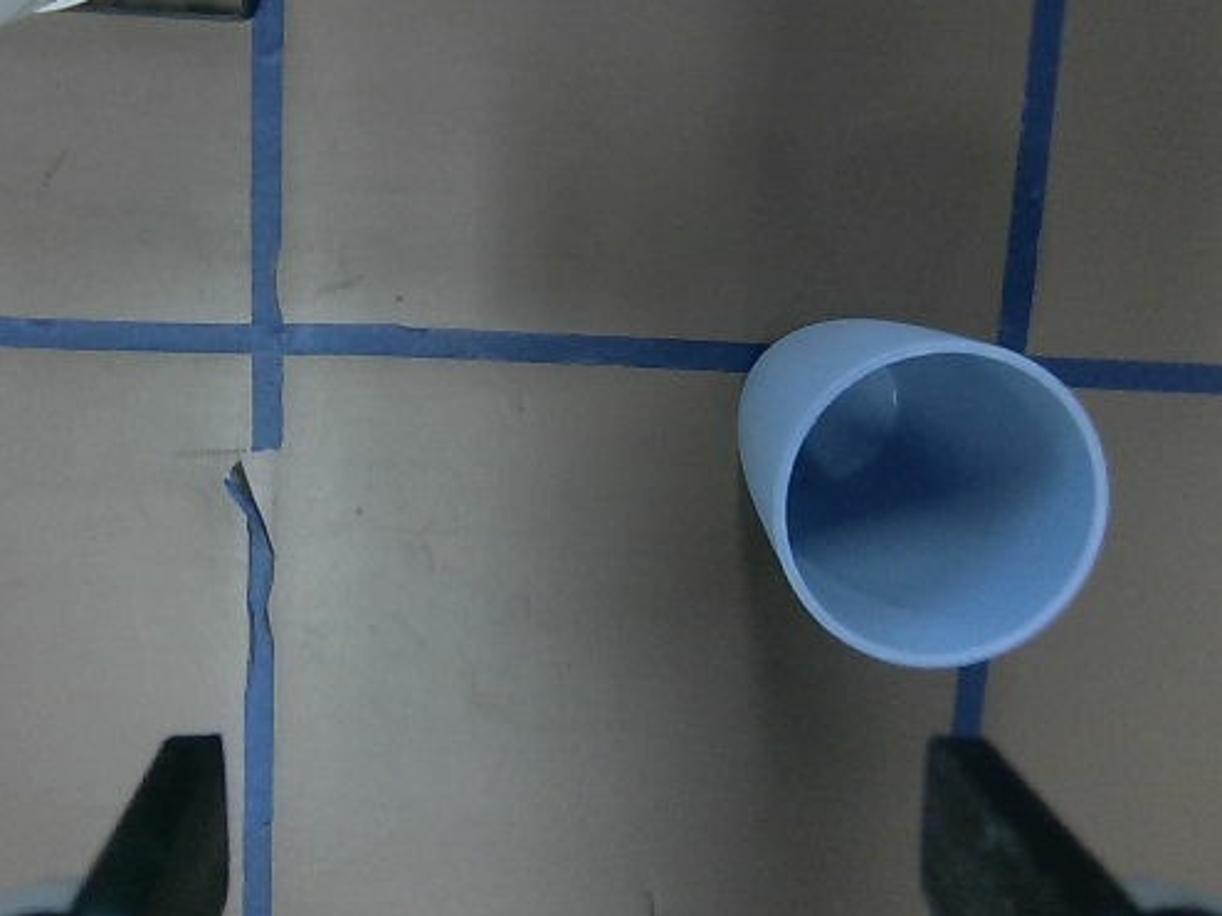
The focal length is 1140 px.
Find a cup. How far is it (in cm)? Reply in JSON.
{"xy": [924, 470], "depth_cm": 35.0}
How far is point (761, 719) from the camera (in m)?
0.393
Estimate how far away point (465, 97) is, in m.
0.363
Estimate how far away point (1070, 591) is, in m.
0.277
